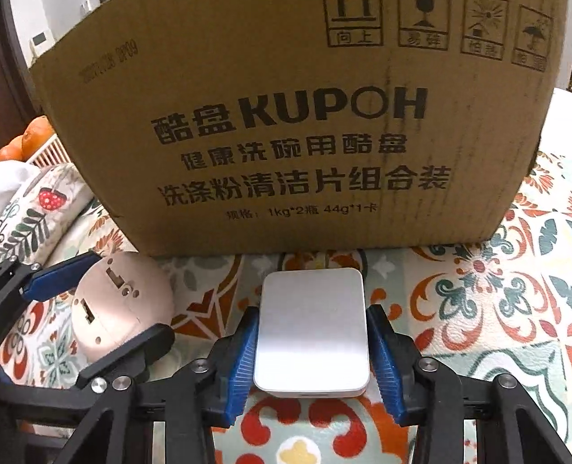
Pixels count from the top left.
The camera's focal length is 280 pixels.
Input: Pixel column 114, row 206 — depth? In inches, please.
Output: Somewhere near 5.3 inches.
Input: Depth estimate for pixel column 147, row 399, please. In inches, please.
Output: The camera is 2.5 inches from pixel column 147, row 399.
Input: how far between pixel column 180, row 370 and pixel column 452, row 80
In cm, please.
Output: That's roughly 12.6 centimetres.
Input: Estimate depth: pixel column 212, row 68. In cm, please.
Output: Its depth is about 7.7 centimetres.
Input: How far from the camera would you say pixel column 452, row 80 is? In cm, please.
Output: Maybe 6.8 centimetres.
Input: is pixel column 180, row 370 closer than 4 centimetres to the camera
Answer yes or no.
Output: no
